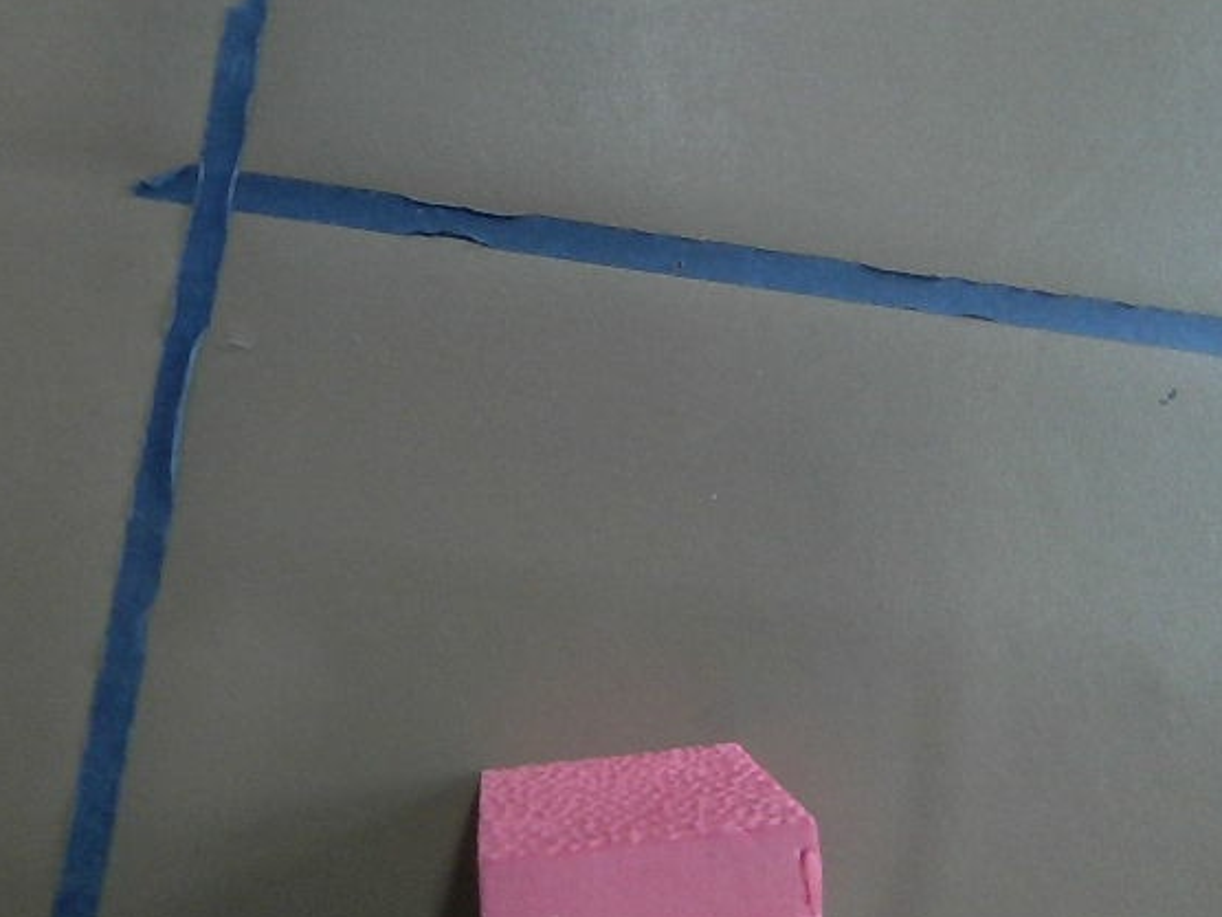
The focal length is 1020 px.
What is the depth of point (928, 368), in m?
0.257
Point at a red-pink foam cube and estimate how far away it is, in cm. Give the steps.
Pixel: (671, 841)
Opposite edges: (480, 836), (816, 836)
Size in the image = 816 - 480 = 336 px
Physical size ~ 6.1 cm
Distance = focal length * physical size / size in the image = 1020 * 6.1 / 336 = 18.5 cm
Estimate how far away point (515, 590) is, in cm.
24.4
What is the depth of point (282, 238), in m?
0.247
